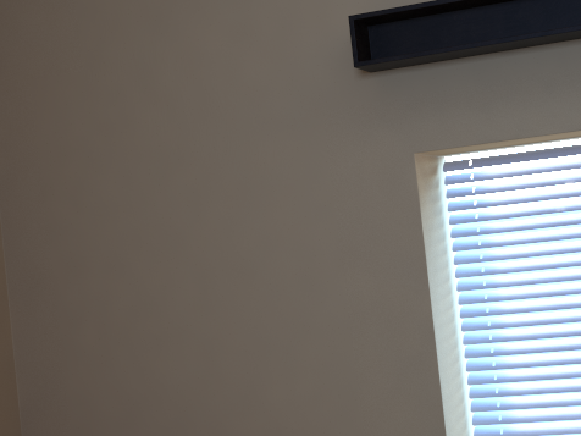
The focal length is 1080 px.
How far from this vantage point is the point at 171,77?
4.98 metres

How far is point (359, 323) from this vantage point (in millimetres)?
4637

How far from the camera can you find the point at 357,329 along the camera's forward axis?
15.2 feet

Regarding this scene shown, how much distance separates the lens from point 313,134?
15.4 ft

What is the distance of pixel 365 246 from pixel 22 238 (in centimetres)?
173

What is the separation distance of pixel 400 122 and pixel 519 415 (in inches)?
55.1

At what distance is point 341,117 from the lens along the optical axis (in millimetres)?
4655

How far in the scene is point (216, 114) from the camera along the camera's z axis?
4893 mm

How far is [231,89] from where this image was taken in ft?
16.0

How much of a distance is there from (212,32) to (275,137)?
0.56m

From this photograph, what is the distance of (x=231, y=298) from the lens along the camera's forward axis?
4.88 m

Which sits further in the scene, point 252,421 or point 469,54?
point 252,421

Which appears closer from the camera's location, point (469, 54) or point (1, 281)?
point (469, 54)

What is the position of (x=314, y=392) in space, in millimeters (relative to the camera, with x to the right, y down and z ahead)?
(106, 756, 4732)

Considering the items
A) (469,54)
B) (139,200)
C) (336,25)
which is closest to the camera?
(469,54)

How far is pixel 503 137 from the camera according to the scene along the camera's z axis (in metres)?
4.37

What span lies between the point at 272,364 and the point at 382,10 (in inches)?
63.6

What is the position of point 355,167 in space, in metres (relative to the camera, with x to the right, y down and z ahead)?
(0.28, -0.21, 4.63)

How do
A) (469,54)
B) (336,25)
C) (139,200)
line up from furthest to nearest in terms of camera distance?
1. (139,200)
2. (336,25)
3. (469,54)

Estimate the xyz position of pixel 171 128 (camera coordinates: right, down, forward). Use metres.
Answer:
(-0.53, -0.40, 4.99)

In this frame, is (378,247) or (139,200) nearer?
(378,247)

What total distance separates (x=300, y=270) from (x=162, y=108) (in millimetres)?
992

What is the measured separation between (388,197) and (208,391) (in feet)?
4.00
